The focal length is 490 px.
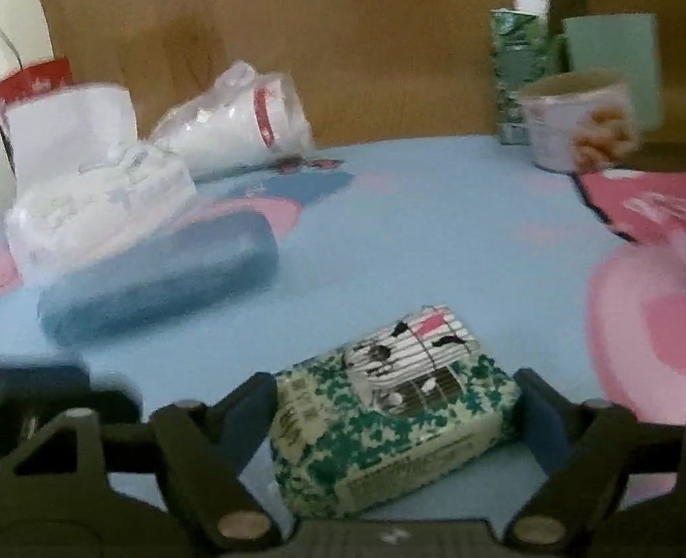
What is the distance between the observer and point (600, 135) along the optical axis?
0.920 feet

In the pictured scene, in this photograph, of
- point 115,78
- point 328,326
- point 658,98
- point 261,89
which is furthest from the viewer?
point 115,78

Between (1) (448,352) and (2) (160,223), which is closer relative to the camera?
(1) (448,352)

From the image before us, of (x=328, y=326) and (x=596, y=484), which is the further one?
(x=328, y=326)

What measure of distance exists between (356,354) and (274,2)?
47.6 cm

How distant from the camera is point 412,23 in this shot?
1.440ft

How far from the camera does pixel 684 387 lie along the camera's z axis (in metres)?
0.130

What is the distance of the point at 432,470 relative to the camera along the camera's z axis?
0.361 feet

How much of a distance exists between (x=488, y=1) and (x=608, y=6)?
11.5 centimetres

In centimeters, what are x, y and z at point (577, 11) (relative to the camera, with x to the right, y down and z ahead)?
(20.8, -24.4, 36.6)

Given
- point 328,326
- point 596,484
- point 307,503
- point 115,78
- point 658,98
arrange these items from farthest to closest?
1. point 115,78
2. point 658,98
3. point 328,326
4. point 307,503
5. point 596,484

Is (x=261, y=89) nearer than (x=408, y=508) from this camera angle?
No

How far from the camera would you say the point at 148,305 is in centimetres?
24.4

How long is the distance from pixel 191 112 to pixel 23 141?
0.641 feet

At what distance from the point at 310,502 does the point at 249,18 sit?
1.723 ft

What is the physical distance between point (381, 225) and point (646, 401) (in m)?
0.191

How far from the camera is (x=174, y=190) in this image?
0.402 meters

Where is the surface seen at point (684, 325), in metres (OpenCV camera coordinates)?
(0.125, 0.019, 0.151)

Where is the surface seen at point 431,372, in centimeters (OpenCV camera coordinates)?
(2.1, 2.3, 11.8)

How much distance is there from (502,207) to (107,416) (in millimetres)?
234

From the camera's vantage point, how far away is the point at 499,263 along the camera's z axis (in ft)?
0.741

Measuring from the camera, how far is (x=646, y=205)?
0.234 m

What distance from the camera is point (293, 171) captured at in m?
0.437
